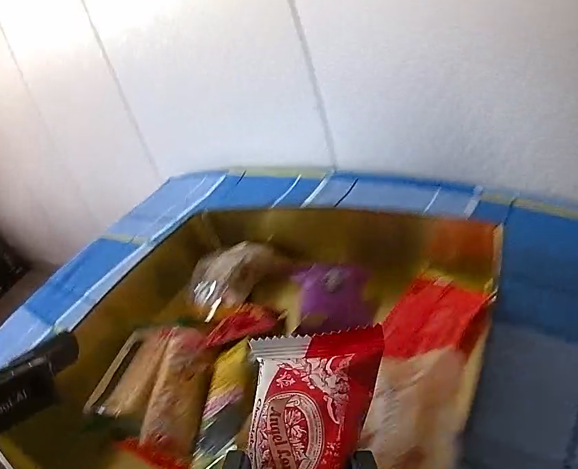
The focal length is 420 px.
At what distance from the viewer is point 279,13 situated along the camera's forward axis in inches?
17.89

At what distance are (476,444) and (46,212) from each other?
4.672 feet

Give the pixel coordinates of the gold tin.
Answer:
(83, 412)

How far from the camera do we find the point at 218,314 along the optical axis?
0.997ft

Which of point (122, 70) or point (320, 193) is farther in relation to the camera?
point (122, 70)

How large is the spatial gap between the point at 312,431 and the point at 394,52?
409 millimetres

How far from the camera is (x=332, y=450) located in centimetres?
9.8

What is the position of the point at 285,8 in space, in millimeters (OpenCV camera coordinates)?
(-6, -271, 448)

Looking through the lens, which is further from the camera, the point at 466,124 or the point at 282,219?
the point at 466,124

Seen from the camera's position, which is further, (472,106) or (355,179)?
(355,179)

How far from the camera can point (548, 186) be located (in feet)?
1.253

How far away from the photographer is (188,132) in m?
0.662

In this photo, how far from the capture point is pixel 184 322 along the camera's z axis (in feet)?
1.017

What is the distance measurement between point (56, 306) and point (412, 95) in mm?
467

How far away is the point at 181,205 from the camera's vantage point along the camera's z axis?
57.6cm

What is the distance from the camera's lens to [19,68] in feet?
2.742

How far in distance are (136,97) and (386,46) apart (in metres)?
0.447

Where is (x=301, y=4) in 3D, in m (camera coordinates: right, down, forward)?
(0.012, -0.270, 0.435)
